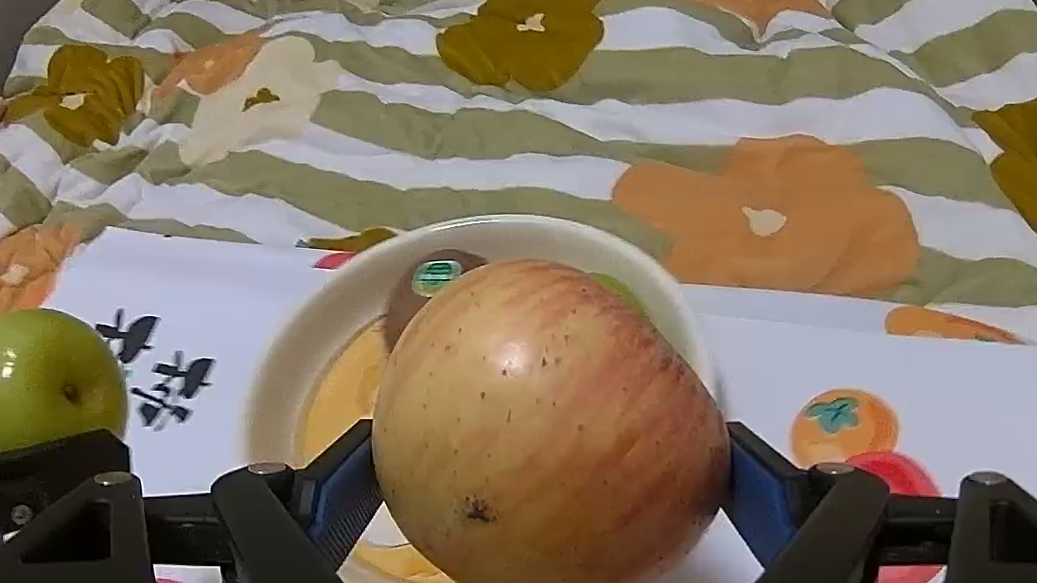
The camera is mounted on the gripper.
- If I exchange the positions of the green apple near 38,377 and the large red-yellow apple near 547,450, which way does the large red-yellow apple near 547,450 travel in this photo, left or right? Return JSON.
- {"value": "left"}
- If someone at the camera is told to take the leftmost of the two, which do they pick, the large red-yellow apple near 547,450 or the green apple near 38,377? Return JSON.
- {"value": "the green apple"}
